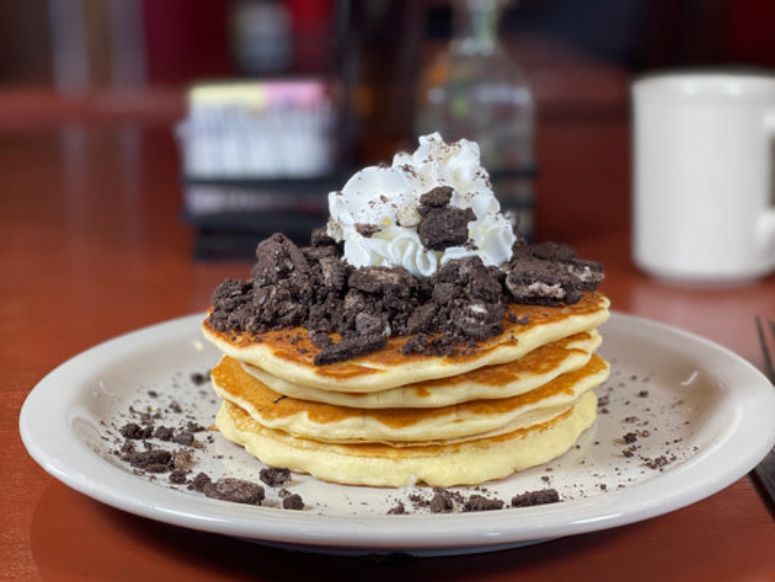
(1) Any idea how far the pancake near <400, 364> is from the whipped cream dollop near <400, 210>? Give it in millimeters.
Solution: 78
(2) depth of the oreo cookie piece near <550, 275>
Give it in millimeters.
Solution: 588
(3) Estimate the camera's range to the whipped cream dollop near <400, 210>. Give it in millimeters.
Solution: 604
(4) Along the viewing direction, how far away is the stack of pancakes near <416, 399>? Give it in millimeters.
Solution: 558
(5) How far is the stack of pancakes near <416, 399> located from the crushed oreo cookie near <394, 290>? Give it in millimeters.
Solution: 38
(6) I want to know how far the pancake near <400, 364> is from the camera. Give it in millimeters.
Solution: 546
